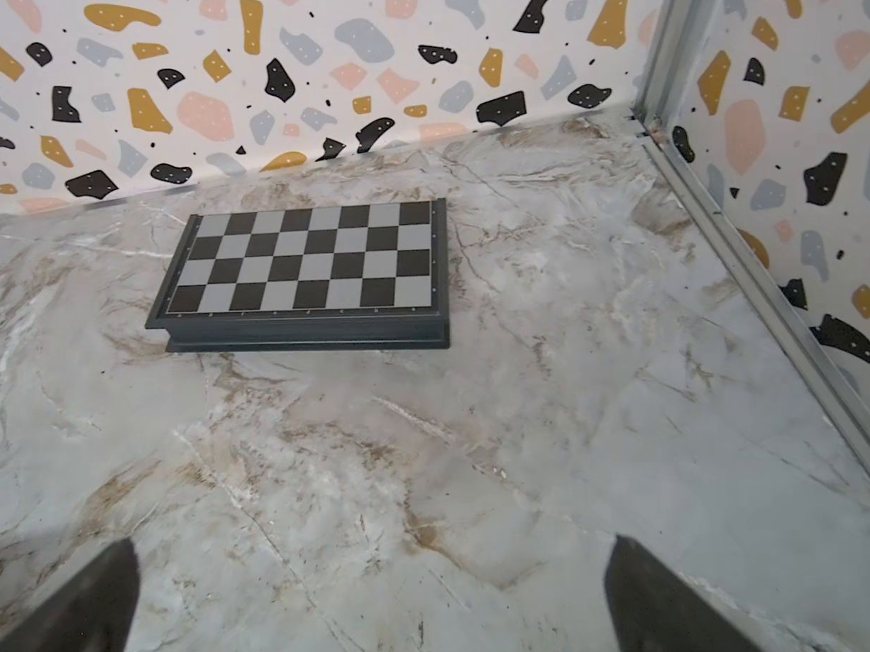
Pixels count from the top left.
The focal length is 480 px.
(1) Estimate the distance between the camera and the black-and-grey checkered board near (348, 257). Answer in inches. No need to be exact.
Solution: 16
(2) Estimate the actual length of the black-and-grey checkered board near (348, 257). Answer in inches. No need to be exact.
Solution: 9
